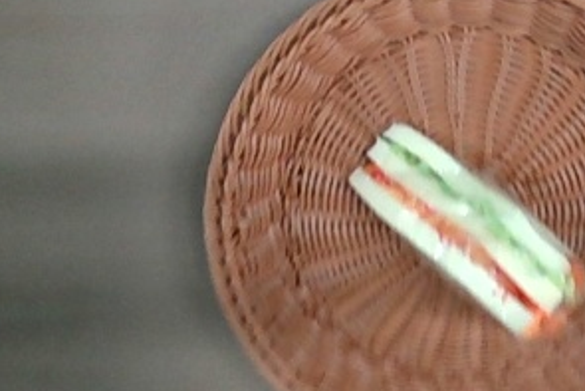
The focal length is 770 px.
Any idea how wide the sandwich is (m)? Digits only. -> 0.050
